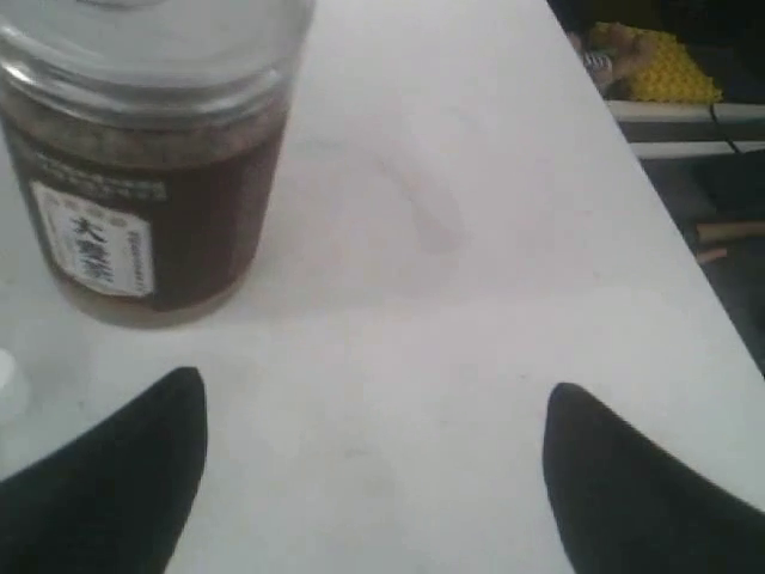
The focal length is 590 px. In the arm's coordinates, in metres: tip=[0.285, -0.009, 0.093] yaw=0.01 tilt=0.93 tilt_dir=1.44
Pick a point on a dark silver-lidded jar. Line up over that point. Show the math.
Dark silver-lidded jar: at (150, 168)
Spot straight below the gripper: (320, 501)
Error right in the picture ≈ -0.054 m
Error up in the picture ≈ 0.053 m
Picture right, in the arm's axes = (cos(yaw), sin(yaw)) = (cos(0.01), sin(0.01)) = (1.000, 0.010)
Picture up, in the arm's axes = (-sin(yaw), cos(yaw)) = (-0.010, 1.000)
Move = error right × picture right + error up × picture up = -0.054 × (1.000, 0.010) + 0.053 × (-0.010, 1.000) = (-0.055, 0.052) m
Goal = tip + move = (0.285, -0.009) + (-0.055, 0.052) = (0.230, 0.043) m
Distance to move = √((-0.055)² + 0.052²) = 0.076 m
Lined up before moving (within 0.02 m)? 0.076 ≥ 0.02, so no
